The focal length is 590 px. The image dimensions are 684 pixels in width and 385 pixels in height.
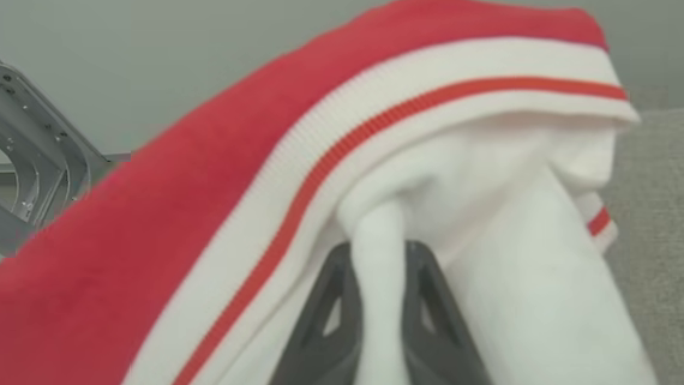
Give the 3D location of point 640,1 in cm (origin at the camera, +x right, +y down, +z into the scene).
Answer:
(24.1, -15.4, 47.3)

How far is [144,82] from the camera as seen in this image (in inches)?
24.93

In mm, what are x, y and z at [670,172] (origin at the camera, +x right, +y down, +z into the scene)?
(129, -8, 227)

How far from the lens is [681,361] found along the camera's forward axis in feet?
0.580

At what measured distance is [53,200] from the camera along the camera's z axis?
0.748 metres

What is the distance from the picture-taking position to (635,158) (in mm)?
236

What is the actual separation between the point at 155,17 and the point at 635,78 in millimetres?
444

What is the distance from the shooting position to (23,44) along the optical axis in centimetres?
61.7

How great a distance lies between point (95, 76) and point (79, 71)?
16 mm

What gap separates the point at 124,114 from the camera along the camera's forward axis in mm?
682

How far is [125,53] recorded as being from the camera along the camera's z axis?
1.989 ft

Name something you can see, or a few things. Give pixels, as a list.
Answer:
- garment (267,211)

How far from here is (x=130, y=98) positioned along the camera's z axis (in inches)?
25.94
